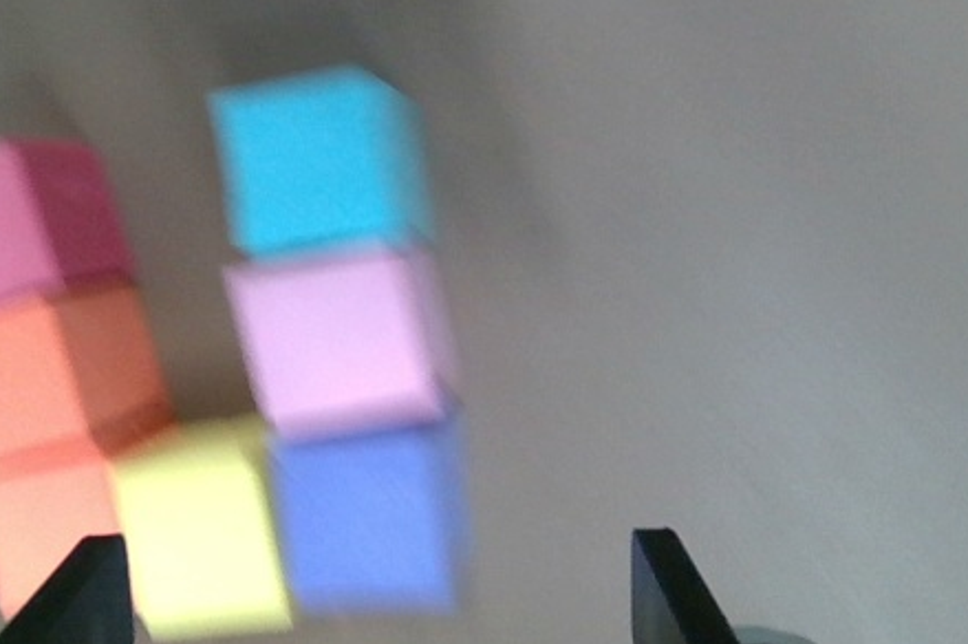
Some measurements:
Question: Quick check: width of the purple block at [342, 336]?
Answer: 6.2 cm

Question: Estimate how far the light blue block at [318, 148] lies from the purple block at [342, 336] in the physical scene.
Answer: 6.6 cm

